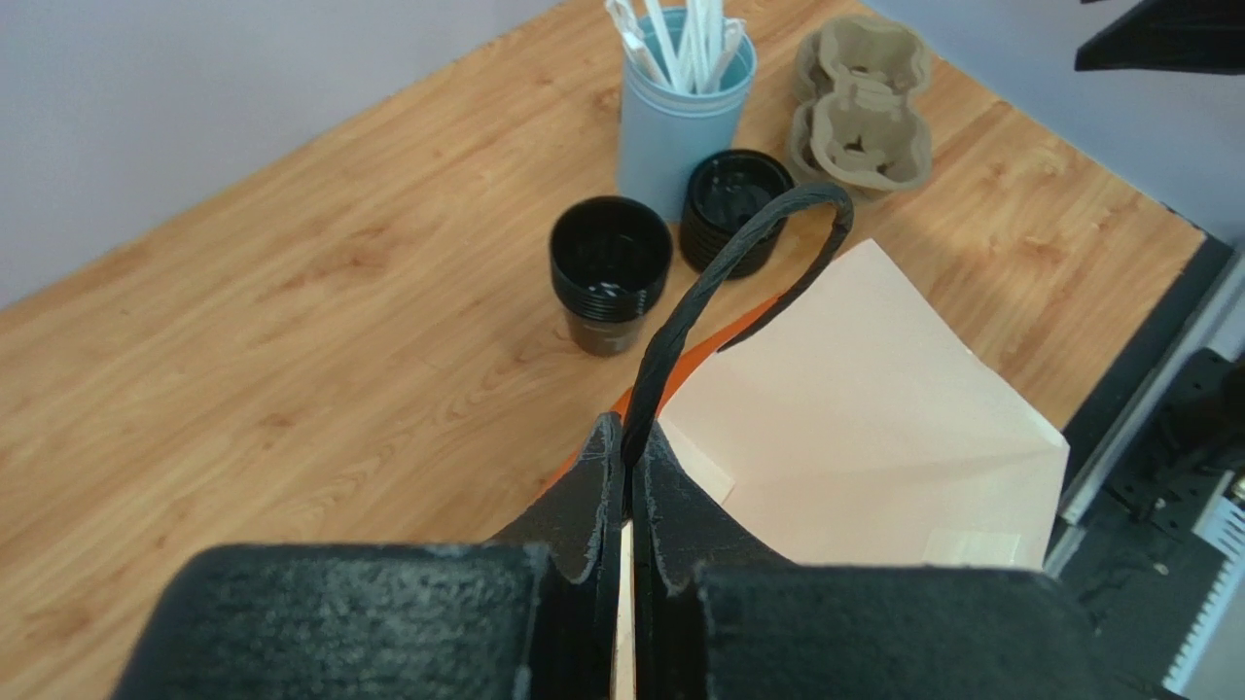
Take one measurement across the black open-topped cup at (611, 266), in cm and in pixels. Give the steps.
Actual size ≈ 13.0 cm
Edge pixels: (611, 196), (611, 354)
Apparent size = 354 - 196 = 158 px
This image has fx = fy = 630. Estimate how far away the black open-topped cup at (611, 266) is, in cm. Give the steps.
Depth = focal length * actual size / apparent size = 630 * 13.0 / 158 = 51.8 cm
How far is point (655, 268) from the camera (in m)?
0.486
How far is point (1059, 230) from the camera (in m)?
0.657
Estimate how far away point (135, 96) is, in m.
0.497
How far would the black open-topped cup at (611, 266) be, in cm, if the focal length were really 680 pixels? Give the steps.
Depth = focal length * actual size / apparent size = 680 * 13.0 / 158 = 55.9 cm
